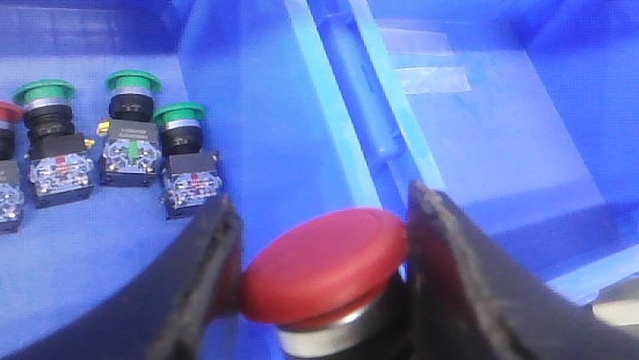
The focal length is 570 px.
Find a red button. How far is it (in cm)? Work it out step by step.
Position in the image: (334, 261)
Endpoints: (241, 305), (406, 234)
Span in pixels = sqrt((406 - 241)^2 + (305 - 234)^2) = 180 px
Actual span ≈ 3.0 cm
Depth = focal length * actual span / span in pixels = 570 * 3.0 / 180 = 9.5 cm
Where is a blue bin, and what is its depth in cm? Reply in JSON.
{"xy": [509, 63], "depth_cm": 71.0}
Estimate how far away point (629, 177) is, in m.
0.642
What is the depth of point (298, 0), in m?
0.340
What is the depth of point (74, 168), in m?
0.360
